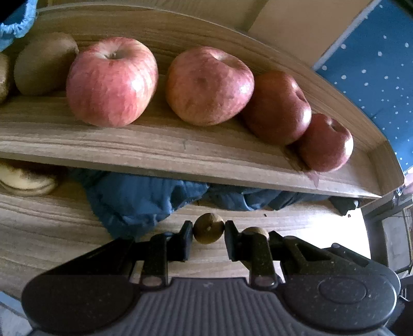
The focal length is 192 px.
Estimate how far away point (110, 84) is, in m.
0.082
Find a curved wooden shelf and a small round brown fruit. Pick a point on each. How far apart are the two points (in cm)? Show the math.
Curved wooden shelf: at (180, 155), depth ≈ 13.5 cm
Small round brown fruit: at (208, 228), depth ≈ 14.0 cm
Difference across the image ≈ 5.7 cm
Depth difference = 14.0 - 13.5 = 0.5 cm
Straight-line distance = √(difference across the image² + depth difference²) = √(5.7² + 0.5²) = 5.7 cm
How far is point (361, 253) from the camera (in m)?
0.273
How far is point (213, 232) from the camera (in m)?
0.140
